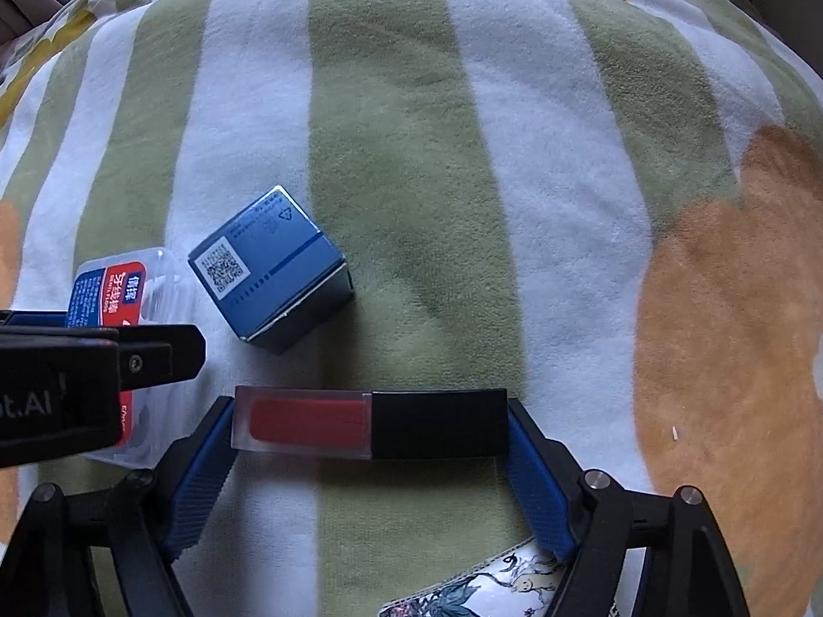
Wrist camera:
Hey, which is nearer the camera, the small blue box located at (273, 273) or the striped blanket located at (566, 165)?
the small blue box
Please check if the small blue box located at (273, 273)'s width goes beyond 8 cm. True or false?
false
what is distance between the striped blanket located at (566, 165) and the small blue box located at (273, 273)
In centimetres, please. A rough figure will do.
11 cm
